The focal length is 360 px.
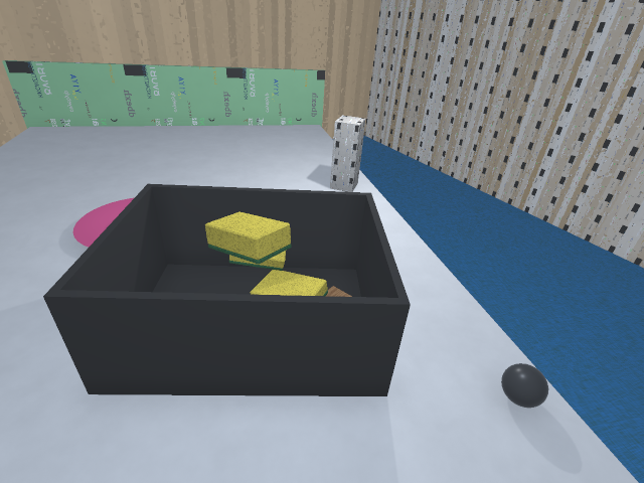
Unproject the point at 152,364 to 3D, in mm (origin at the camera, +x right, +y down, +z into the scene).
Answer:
(-211, 154, 452)

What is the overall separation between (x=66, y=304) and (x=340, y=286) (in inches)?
17.11

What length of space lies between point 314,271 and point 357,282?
0.090m

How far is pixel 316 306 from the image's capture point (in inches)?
16.10

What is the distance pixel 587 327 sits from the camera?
76.28 inches

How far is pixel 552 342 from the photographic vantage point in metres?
1.830

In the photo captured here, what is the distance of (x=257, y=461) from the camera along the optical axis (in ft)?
1.382

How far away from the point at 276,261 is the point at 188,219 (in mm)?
194

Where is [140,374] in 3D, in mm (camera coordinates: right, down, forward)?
(-231, 170, 461)

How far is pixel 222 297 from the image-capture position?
0.404 metres

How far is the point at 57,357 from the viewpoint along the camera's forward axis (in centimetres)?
52.5

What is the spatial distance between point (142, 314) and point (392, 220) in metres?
0.669

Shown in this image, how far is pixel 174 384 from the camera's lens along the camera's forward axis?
474 mm

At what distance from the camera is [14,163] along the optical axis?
43.46 inches

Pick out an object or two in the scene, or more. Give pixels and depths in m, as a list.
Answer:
- ball (524, 385): 0.475 m
- sponge (249, 236): 0.507 m
- box (346, 153): 1.014 m

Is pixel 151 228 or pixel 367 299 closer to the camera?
pixel 367 299

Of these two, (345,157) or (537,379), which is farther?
(345,157)

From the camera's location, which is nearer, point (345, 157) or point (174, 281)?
point (174, 281)
